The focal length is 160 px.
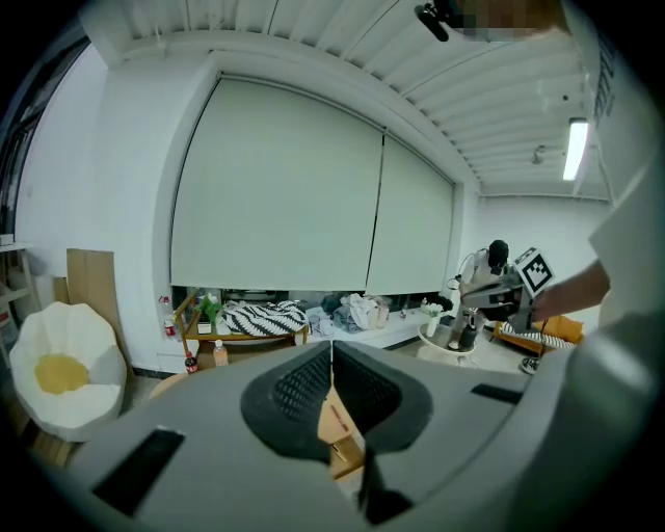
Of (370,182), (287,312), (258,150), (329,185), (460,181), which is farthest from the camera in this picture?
(460,181)

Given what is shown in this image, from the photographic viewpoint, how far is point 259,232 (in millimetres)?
1108

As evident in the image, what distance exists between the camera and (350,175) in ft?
4.42

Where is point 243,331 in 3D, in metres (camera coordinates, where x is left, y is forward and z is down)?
(0.442, 0.691, 0.328)

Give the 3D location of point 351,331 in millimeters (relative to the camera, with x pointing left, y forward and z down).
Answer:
(-181, 1417, 623)

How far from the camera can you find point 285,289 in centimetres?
126.8

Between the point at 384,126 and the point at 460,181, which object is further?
the point at 460,181

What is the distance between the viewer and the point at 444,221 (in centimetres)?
217.1

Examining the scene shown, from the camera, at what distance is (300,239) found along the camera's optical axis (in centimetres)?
125.7

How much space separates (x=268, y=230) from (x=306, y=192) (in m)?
0.43

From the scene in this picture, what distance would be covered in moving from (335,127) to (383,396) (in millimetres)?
1769

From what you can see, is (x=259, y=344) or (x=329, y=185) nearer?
(x=259, y=344)

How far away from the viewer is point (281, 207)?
114.4 cm

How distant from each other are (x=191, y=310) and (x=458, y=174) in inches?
137.32

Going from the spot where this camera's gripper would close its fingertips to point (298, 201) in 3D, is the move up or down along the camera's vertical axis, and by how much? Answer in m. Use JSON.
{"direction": "up", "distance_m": 0.577}

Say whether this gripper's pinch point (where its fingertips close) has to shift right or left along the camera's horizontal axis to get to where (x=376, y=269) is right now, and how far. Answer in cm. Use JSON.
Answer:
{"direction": "right", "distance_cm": 47.1}

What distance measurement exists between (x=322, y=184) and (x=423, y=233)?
4.972 ft

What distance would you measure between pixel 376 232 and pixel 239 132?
60.14 inches

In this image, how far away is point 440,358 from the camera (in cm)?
130.2

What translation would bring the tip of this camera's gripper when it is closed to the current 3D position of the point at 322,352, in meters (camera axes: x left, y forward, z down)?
(0.014, -0.015, 0.003)

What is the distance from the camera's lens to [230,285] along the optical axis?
1.07 metres

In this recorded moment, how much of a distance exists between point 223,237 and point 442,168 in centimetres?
292.0

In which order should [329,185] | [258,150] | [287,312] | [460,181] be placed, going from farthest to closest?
[460,181]
[329,185]
[258,150]
[287,312]

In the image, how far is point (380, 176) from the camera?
1.50m

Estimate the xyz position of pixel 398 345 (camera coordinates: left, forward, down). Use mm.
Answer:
(-843, 1803, 1015)

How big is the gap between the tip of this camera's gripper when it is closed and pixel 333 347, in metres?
0.01

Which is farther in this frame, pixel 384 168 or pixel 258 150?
pixel 384 168
